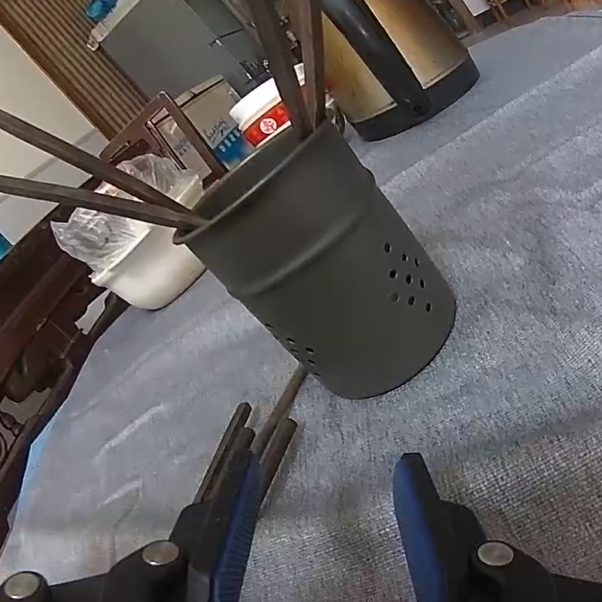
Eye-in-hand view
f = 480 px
Estimate the width of the dark round holder at (303, 238): is it below 30mm?
A) Yes B) No
Answer: B
Horizontal position check: is the brass kettle right or left of the dark round holder at (303, 238) in the image?
A) right B) left
Answer: A
Camera-relative depth: does the dark round holder at (303, 238) move closer or farther to get to the brass kettle?
A) closer B) farther
Answer: B
